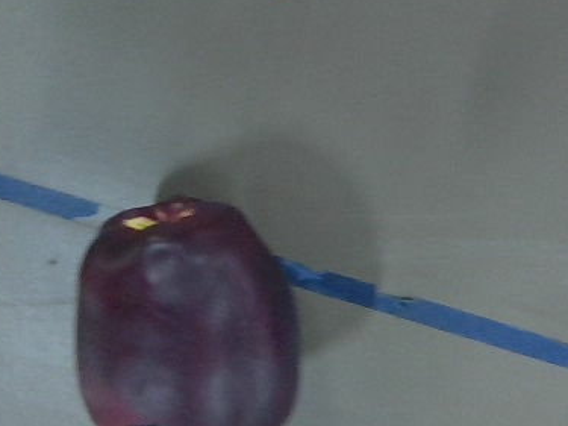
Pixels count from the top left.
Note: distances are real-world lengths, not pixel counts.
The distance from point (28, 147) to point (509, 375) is 20.3 cm.
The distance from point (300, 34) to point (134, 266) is 9.8 cm.
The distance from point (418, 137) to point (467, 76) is 2.7 cm.
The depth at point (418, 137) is 24.9 cm.
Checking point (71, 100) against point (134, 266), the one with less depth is point (134, 266).
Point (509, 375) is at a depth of 26.7 cm.
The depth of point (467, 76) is 24.0 cm.
